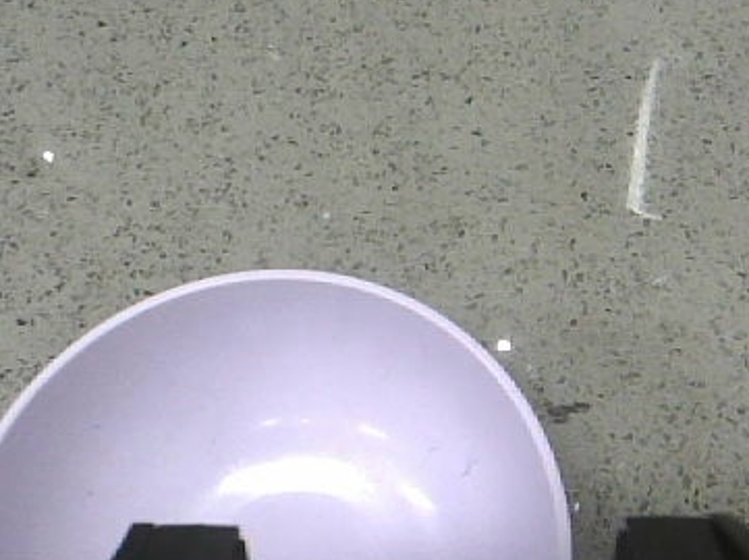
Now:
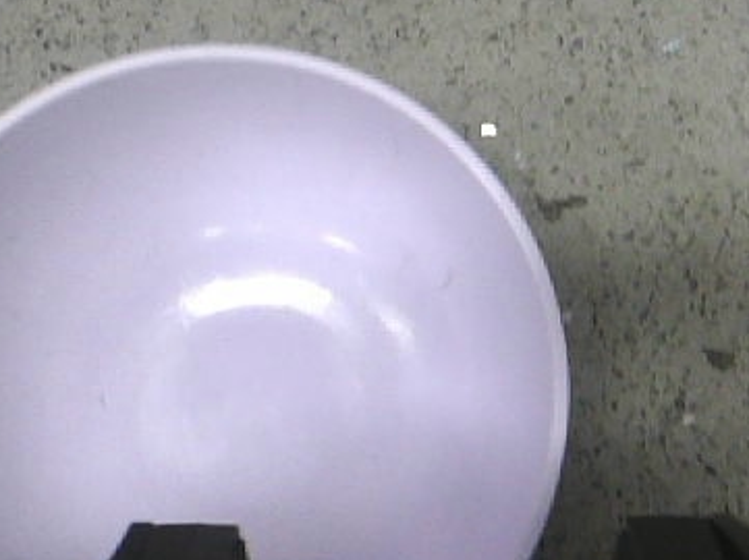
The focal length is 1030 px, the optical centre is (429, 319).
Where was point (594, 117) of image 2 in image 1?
[595, 336]
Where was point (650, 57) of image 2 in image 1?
[642, 288]
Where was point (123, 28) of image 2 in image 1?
[197, 261]
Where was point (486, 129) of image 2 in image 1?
[502, 345]
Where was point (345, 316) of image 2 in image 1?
[377, 500]
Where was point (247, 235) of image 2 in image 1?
[294, 427]
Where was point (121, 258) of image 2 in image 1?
[185, 444]
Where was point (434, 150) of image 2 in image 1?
[457, 350]
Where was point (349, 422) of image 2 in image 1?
out of view
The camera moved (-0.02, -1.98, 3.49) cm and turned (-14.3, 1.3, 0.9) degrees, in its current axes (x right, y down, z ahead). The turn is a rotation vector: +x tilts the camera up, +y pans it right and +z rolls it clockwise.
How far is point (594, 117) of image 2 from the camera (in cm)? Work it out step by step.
Same point in image 1: (595, 336)
Lens distortion: small
Corrected for the turn = (595, 336) rotated by (14.3, -1.3, -0.9) degrees = (573, 72)
Shift in y = 72 - 117 = -45 px
Pixels from centre = 72 - 319 = -247 px
Depth = (focal length × move down - pixels from centre × move ahead) / shift = (1030 × (-1.98) - (-247) × 3.49) / (-45) = (-2039.4 - (-862.03)) / (-45) = -1177.37 / (-45) = 26.2 cm
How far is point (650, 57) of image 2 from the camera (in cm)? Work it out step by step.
Same point in image 1: (642, 288)
Lens distortion: small
Corrected for the turn = (642, 288) rotated by (14.3, -1.3, -0.9) degrees = (623, 21)
Shift in y = 21 - 57 = -36 px
Pixels from centre = 21 - 319 = -298 px
Depth = (focal length × move down - pixels from centre × move ahead) / shift = (1030 × (-1.98) - (-298) × 3.49) / (-36) = (-2039.4 - (-1040.02)) / (-36) = -999.38 / (-36) = 27.8 cm
